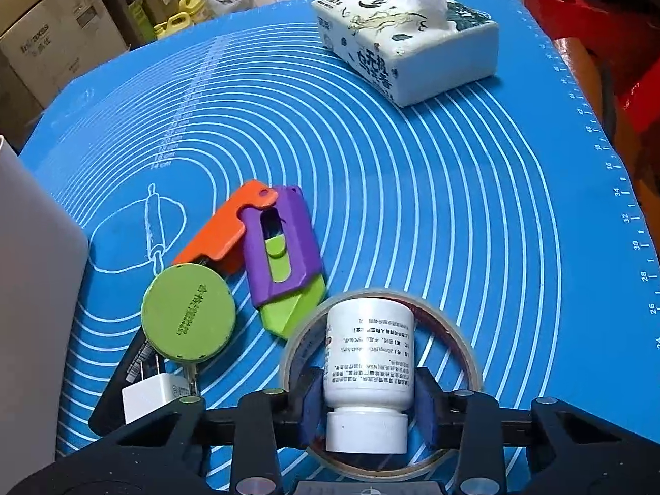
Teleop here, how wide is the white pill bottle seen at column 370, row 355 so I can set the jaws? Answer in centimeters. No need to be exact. 3 cm
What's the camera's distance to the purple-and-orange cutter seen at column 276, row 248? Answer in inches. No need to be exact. 7 in
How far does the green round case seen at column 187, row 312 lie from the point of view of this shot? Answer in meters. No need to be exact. 0.17 m
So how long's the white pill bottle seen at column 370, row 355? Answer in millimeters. 55 mm
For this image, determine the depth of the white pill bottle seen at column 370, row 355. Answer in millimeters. 128 mm
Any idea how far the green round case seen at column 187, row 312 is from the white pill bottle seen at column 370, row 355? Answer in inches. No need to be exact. 4 in
